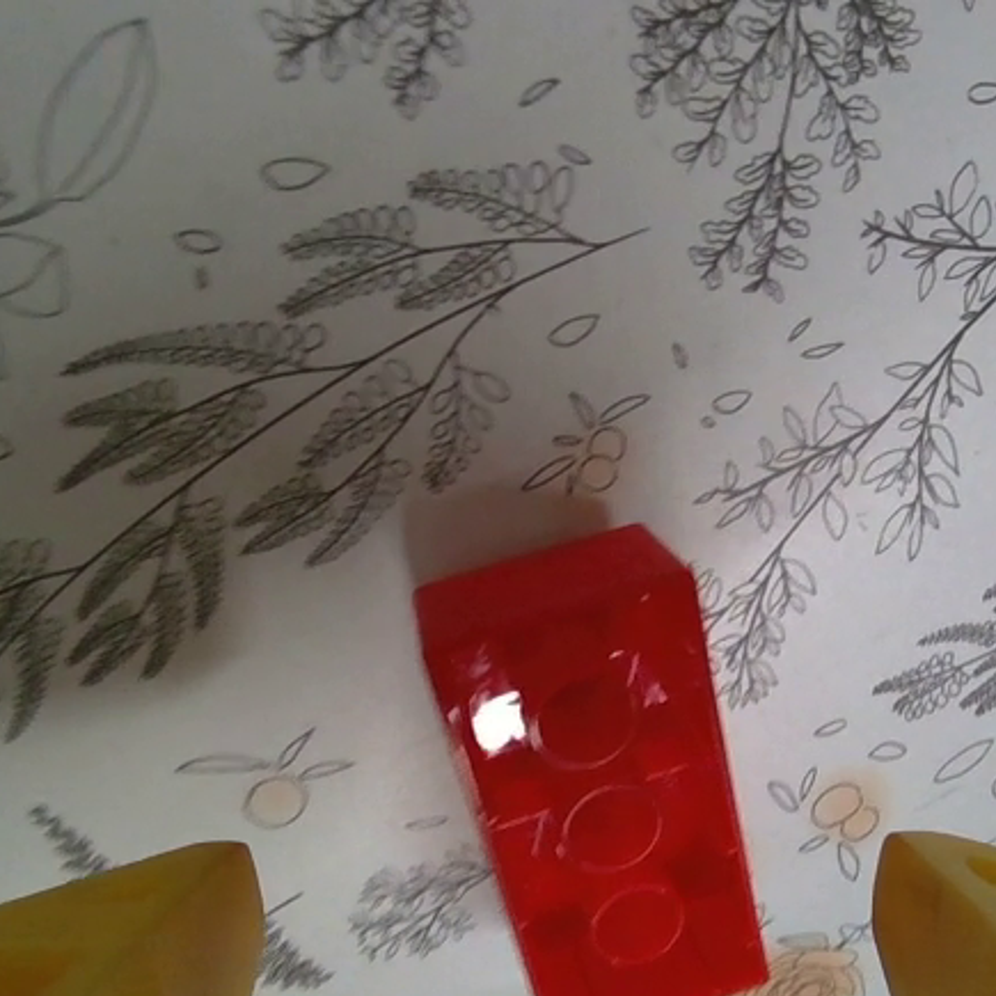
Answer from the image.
Question: does the small red plastic brick @ column 566, row 651 fall within 1 centimetre of gripper tips
Answer: Nope.

